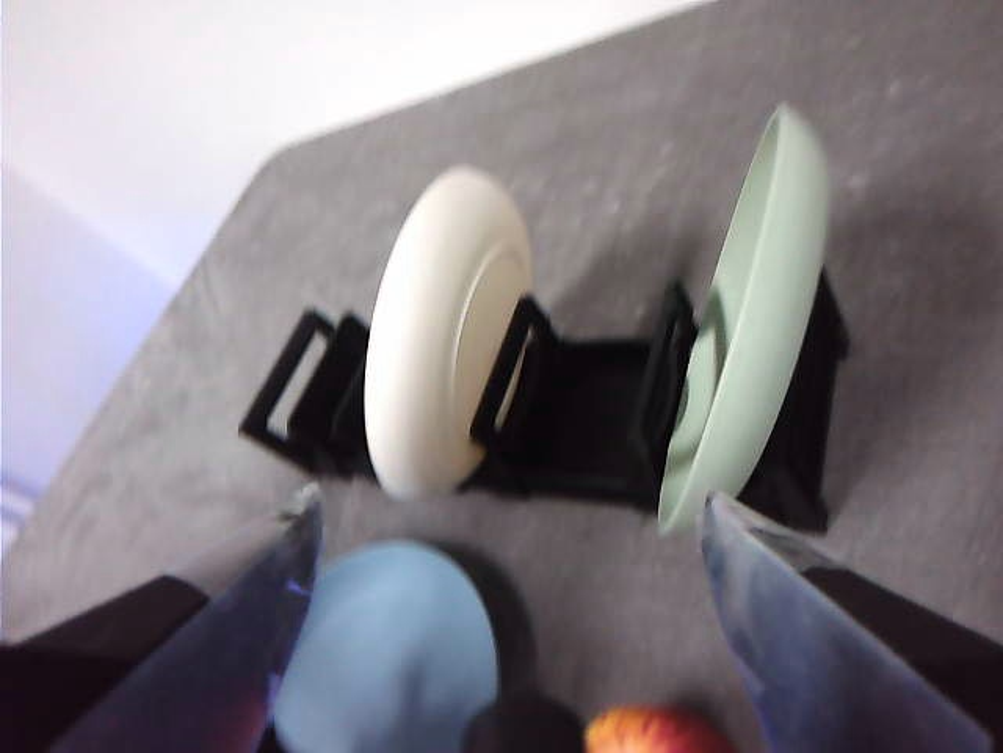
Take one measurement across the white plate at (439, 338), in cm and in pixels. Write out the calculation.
Real size ≈ 18.7 cm
Edge pixels: (396, 496), (487, 173)
Apparent size = sqrt((487 - 396)^2 + (496 - 173)^2) = 336 px
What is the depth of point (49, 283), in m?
1.185
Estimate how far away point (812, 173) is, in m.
0.256
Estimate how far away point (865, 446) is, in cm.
36.4
